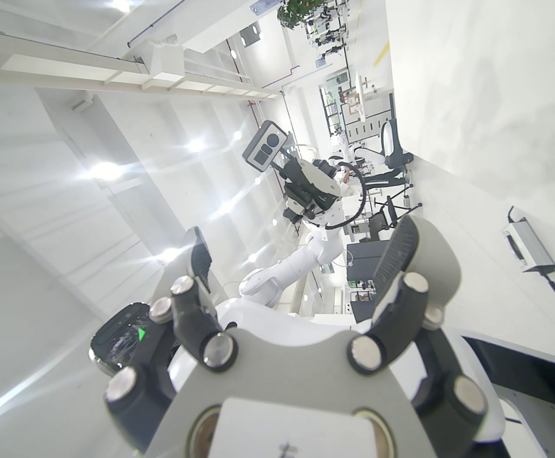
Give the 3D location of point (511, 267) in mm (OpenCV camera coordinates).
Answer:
(1382, 341, 1227)

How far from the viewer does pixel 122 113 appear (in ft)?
10.925

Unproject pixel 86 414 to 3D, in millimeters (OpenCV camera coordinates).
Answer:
(-2664, 2563, 2428)

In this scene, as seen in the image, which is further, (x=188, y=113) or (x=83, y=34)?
(x=188, y=113)

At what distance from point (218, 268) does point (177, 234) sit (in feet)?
4.169

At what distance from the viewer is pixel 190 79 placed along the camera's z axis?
3.960m

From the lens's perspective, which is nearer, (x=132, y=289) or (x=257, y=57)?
(x=132, y=289)

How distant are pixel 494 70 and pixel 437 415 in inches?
13.33

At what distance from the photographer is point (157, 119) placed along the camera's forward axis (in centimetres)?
404.6

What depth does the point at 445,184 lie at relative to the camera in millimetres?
1911

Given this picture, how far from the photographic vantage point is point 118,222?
303.1 centimetres

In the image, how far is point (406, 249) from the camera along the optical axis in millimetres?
90

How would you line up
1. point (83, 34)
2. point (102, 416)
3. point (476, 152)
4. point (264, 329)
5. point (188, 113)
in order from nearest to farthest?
point (476, 152), point (264, 329), point (102, 416), point (83, 34), point (188, 113)

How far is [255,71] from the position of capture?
651.1 cm

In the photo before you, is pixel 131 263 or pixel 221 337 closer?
pixel 221 337

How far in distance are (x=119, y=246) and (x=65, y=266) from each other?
637 mm

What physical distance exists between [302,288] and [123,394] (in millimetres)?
6403

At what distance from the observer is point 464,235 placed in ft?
5.585

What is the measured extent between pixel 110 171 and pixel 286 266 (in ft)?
12.515

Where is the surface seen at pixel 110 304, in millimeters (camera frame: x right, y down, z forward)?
(-2629, 1297, 2774)

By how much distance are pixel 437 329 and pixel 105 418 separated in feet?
15.106

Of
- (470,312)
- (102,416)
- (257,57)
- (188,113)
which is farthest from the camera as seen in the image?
(257,57)

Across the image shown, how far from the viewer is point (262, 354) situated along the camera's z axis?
64mm
